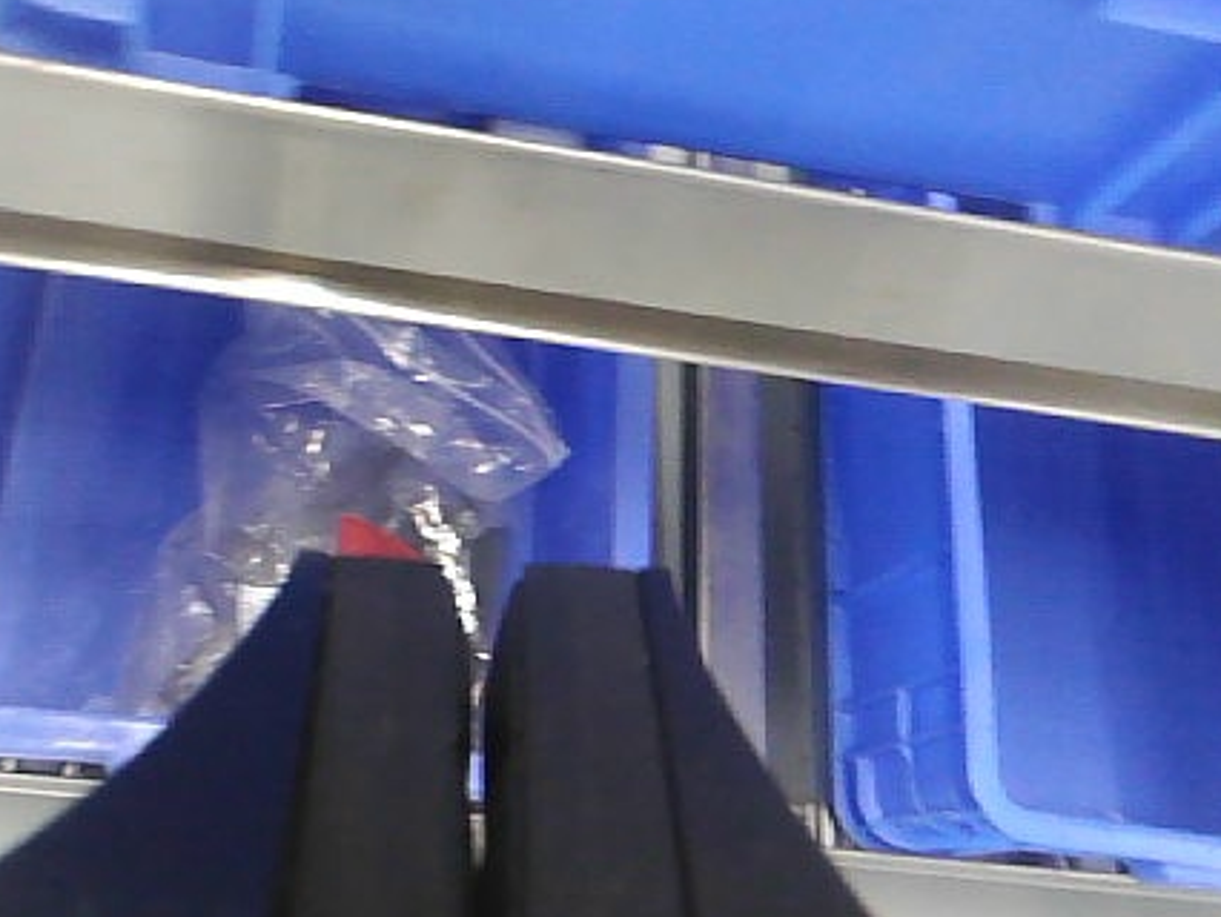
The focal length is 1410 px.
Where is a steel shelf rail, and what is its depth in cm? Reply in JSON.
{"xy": [98, 138], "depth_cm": 29.7}
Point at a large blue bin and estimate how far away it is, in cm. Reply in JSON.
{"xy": [1113, 640], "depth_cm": 83.5}
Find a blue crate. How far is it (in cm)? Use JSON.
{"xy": [41, 477], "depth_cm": 78.7}
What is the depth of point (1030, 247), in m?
0.302
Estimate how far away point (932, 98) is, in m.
0.322
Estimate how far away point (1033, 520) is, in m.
0.852
